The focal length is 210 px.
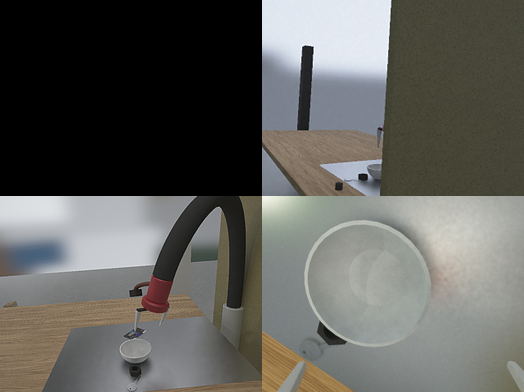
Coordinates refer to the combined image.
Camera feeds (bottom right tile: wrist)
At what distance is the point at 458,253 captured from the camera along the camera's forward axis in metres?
0.18

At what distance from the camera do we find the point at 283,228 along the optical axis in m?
0.20

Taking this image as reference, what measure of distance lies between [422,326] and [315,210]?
151mm

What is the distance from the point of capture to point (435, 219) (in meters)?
0.17

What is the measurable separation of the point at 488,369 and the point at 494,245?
0.12 metres

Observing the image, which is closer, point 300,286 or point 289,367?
point 300,286

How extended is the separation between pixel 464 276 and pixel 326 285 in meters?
0.13

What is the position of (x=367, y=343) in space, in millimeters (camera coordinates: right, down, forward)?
(-22, 43, 180)

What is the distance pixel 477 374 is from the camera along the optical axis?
214 mm

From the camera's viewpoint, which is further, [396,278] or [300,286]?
[300,286]

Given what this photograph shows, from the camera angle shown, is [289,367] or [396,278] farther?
[289,367]

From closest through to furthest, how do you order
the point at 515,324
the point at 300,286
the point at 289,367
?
the point at 515,324 → the point at 300,286 → the point at 289,367

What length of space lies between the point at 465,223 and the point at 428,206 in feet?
0.11

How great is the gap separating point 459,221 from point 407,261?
2.12 inches

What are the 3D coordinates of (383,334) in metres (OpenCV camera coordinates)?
(-0.009, 0.037, 0.187)

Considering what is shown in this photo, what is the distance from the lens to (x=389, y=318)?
0.20 meters

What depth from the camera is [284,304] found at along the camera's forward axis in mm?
232

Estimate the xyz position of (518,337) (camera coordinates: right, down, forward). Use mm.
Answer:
(117, 41, 194)

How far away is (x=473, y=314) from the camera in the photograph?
19.5 cm

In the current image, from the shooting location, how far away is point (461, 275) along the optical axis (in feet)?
0.61

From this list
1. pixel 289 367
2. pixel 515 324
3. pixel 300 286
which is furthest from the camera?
pixel 289 367

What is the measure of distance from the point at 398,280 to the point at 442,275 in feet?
0.13

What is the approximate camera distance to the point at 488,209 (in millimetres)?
166
